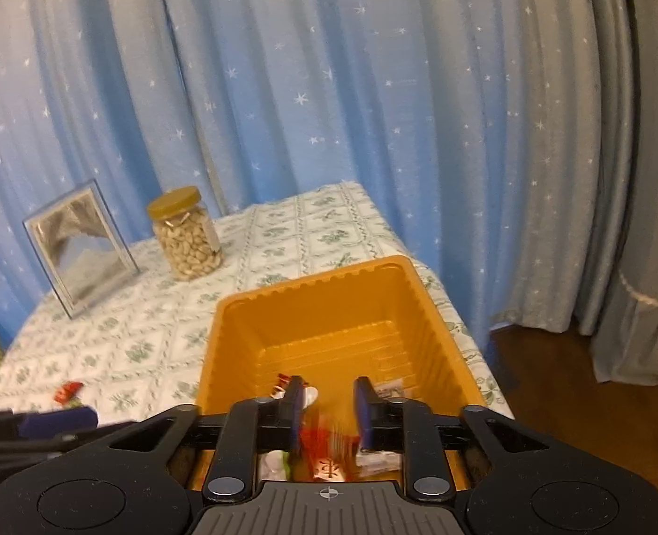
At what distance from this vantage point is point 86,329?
514 mm

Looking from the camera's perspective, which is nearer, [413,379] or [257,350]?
[413,379]

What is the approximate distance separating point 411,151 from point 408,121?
8.2cm

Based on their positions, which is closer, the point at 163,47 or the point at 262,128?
the point at 163,47

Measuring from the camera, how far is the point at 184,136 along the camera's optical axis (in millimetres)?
721

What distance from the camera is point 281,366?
1.192ft

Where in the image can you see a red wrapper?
(327, 439)

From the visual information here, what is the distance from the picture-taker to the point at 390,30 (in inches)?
27.75

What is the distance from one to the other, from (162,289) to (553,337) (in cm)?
137.1

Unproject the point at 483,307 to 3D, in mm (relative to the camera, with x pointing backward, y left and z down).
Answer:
(-1048, -494, 121)

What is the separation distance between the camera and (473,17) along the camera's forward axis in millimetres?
645

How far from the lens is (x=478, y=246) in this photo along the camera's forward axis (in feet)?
3.014

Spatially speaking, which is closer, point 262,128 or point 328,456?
point 328,456

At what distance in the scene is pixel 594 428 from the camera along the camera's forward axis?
83.0cm

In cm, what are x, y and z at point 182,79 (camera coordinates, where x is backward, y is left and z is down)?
(-67.2, 32.9, -43.6)

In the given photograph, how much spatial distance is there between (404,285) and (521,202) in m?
0.882

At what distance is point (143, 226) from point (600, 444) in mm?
1542

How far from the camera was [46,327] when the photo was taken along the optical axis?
55.4 cm
